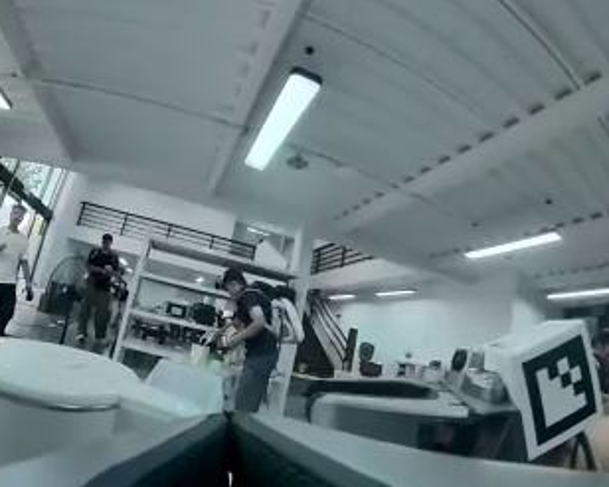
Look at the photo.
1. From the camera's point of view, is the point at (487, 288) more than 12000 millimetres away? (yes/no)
No
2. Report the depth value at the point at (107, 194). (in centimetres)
417.3
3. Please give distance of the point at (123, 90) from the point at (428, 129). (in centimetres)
263.1
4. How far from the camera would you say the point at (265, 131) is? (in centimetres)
218.9
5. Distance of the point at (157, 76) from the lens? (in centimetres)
208.0
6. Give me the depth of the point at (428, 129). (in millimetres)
2464
